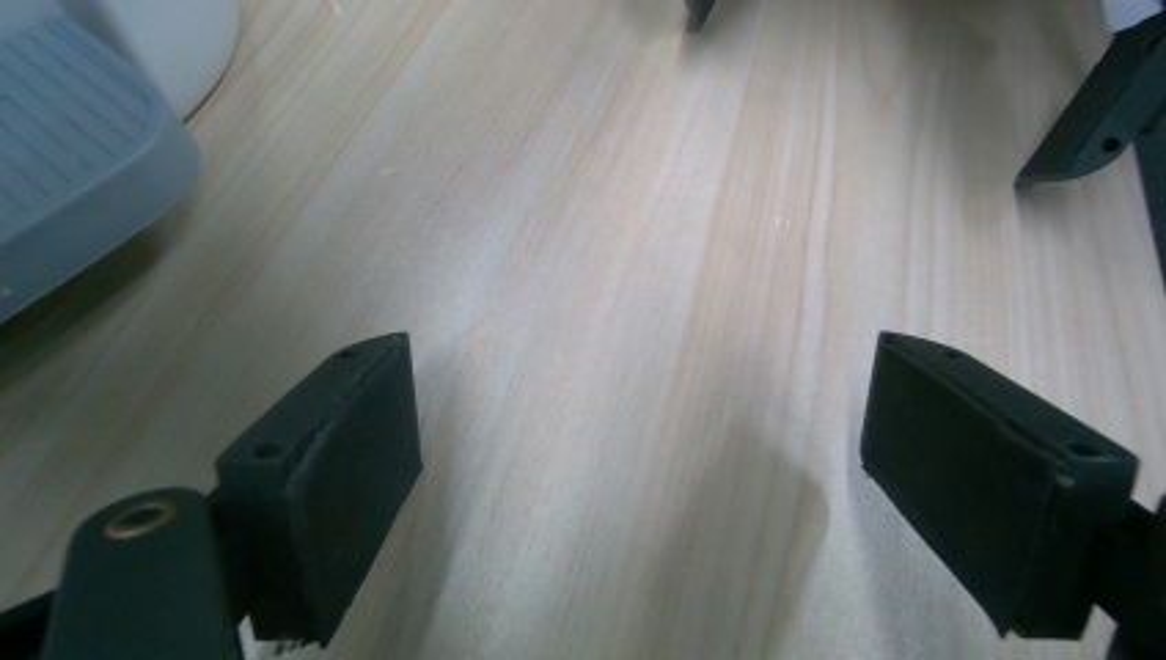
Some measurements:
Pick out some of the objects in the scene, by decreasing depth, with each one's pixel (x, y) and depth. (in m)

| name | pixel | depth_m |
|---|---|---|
| white round object | [185, 48] | 0.120 |
| gray plastic container | [92, 152] | 0.087 |

